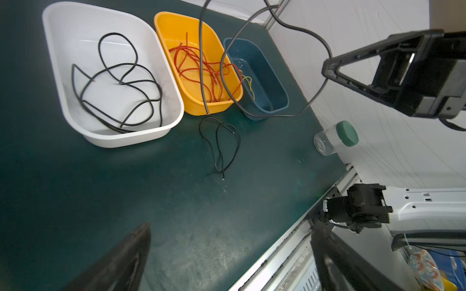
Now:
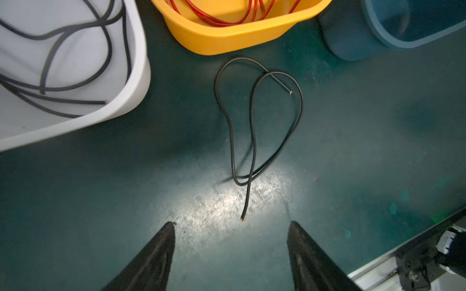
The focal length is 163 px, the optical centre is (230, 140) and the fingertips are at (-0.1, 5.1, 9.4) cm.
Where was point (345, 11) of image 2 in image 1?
[247, 103]
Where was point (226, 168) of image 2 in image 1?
[209, 167]
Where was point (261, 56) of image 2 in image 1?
[218, 118]
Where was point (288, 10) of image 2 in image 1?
[227, 100]
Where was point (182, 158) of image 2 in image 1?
[186, 162]
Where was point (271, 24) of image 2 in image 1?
[223, 103]
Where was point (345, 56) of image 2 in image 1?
[252, 118]
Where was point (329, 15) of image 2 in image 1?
[242, 104]
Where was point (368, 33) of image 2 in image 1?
[256, 108]
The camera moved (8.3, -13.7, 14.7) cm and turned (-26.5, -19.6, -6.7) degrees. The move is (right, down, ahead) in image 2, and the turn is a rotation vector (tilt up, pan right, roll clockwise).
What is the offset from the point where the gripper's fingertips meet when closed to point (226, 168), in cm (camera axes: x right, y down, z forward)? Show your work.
In image 1: (209, 167)
Lens distortion: small
Corrected for the turn = (209, 167) rotated by (26.5, 19.6, 6.7) degrees = (268, 90)
Shift in y = 90 - 168 = -78 px
Pixels from centre = 90 - 140 = -50 px
Depth = (focal length * move down - pixels from centre * move ahead) / shift = (163 * (-13.7) - (-50) * 14.7) / (-78) = (-2233.1 - (-735)) / (-78) = -1498.1 / (-78) = 19.2 cm
Right of the camera ~ -0.5 cm
Down from the camera ~ 3.0 cm
From the fingertips = (right, down, depth) - fingertips = (-0.5, 3.0, 19.2) - (-0.1, 5.1, 9.4) = (-0.4, -2.1, 9.8) cm
Between the fingers? no
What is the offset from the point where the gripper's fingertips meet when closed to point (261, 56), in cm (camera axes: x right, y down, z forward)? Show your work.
In image 1: (218, 118)
Lens distortion: small, but non-square pixels can throw off triangulation
Estimated depth ~ 19.1 cm
Right of the camera ~ 3.7 cm
Down from the camera ~ -9.2 cm
From the fingertips = (right, down, depth) - fingertips = (3.7, -9.2, 19.1) - (-0.1, 5.1, 9.4) = (3.8, -14.3, 9.7) cm
Between the fingers? no
